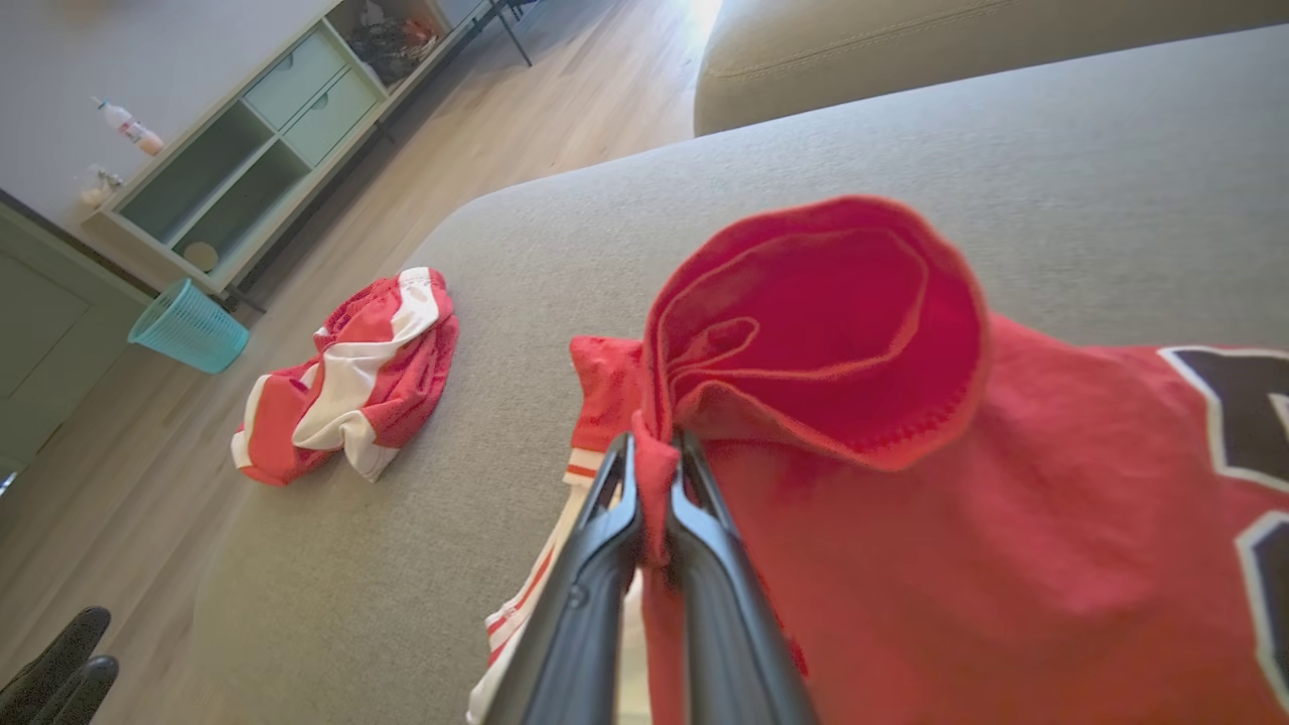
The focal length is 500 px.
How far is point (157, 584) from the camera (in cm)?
118.3
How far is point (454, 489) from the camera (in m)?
0.28
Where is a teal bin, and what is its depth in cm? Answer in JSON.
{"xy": [187, 325], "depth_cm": 148.1}
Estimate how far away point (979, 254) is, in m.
0.20
